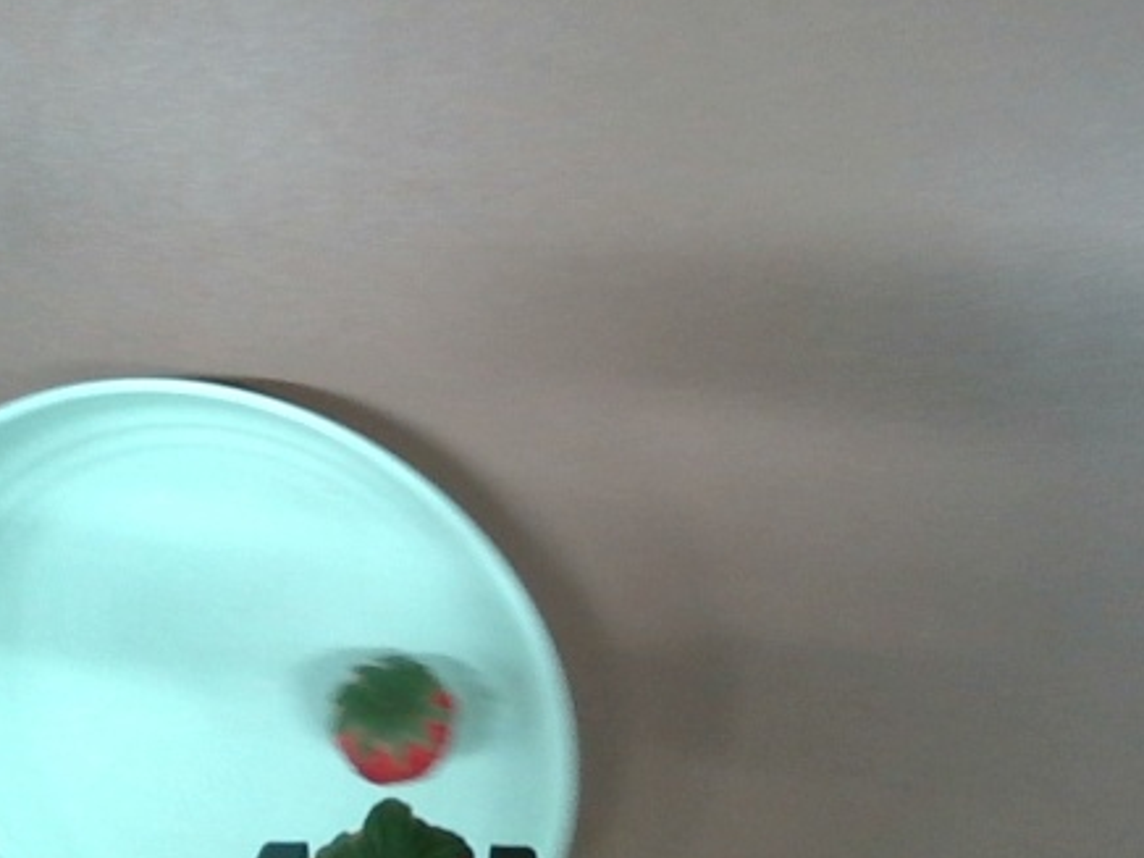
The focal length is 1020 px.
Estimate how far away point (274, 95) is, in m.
0.237
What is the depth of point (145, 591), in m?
0.276
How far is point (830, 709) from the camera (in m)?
0.270
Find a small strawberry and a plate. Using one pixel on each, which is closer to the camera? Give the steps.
Small strawberry: pixel (394, 709), depth ≈ 25.2 cm
Plate: pixel (103, 604), depth ≈ 27.8 cm
Comparison: 25.2 < 27.8
Closer to the camera: small strawberry
